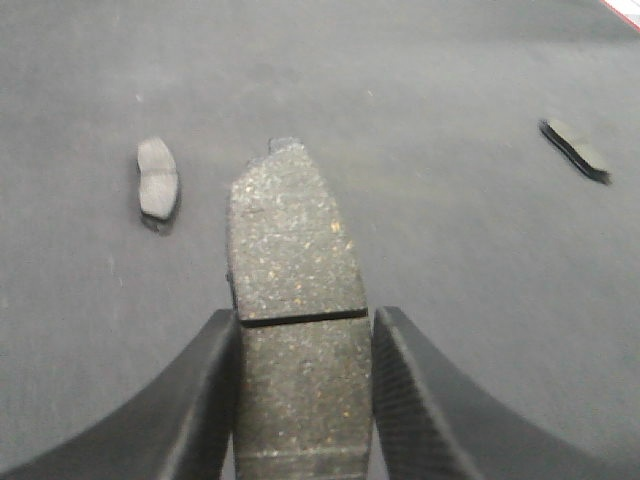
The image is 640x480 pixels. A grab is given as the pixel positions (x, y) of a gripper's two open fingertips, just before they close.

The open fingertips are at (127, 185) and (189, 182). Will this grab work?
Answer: Yes

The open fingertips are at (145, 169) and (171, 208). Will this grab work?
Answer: No

